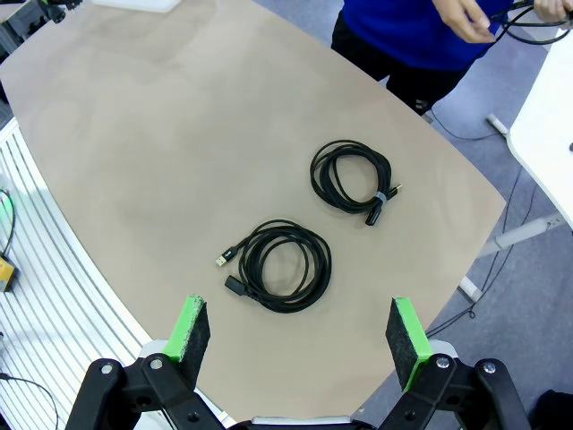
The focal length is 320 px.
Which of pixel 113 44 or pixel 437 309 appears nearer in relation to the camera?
pixel 437 309

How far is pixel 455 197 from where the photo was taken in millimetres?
520

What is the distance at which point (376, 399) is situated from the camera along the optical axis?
1223 millimetres

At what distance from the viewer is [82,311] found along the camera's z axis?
56.9 cm

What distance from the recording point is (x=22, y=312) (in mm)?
556

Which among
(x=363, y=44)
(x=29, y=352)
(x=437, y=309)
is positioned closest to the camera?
(x=437, y=309)

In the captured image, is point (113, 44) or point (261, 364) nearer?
point (261, 364)

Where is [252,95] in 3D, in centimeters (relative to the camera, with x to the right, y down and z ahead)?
(-6.4, -23.0, 55.8)

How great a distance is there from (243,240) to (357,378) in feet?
0.882

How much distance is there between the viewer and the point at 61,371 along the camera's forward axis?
52.8cm

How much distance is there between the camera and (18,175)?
650 mm

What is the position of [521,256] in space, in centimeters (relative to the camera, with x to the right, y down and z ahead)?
(124.1, 18.3, 139.3)

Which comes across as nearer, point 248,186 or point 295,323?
point 295,323

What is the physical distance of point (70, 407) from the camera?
0.507 m

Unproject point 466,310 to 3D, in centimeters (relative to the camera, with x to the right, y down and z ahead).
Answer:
(83.8, 41.1, 131.1)

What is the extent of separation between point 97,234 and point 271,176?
307mm

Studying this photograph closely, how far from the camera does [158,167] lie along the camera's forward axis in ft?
1.672

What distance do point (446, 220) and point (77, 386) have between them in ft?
2.620

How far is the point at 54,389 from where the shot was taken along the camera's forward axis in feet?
1.684

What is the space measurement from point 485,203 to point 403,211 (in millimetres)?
178

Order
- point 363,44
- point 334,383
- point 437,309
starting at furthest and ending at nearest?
point 363,44
point 437,309
point 334,383

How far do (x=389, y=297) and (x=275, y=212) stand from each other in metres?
0.218

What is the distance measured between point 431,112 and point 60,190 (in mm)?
1759
